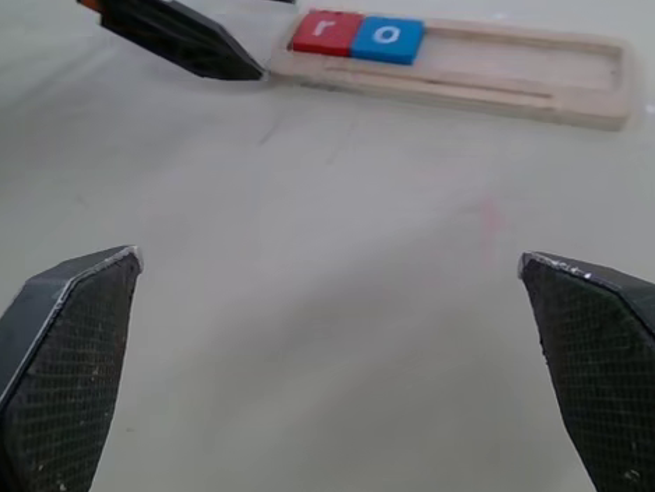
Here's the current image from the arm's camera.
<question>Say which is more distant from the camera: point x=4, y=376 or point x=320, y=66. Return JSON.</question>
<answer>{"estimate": "point x=320, y=66"}</answer>
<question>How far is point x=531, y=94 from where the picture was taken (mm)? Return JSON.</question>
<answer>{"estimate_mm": 244}</answer>
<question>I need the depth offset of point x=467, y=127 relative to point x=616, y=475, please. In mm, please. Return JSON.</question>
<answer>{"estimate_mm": 166}</answer>
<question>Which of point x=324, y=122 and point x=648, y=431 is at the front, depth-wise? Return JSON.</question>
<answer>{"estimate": "point x=648, y=431"}</answer>
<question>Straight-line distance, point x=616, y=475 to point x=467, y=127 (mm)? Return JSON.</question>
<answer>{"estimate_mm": 187}</answer>
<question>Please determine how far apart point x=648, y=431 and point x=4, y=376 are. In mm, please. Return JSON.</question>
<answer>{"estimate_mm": 75}</answer>
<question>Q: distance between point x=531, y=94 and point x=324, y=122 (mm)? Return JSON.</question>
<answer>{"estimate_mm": 91}</answer>
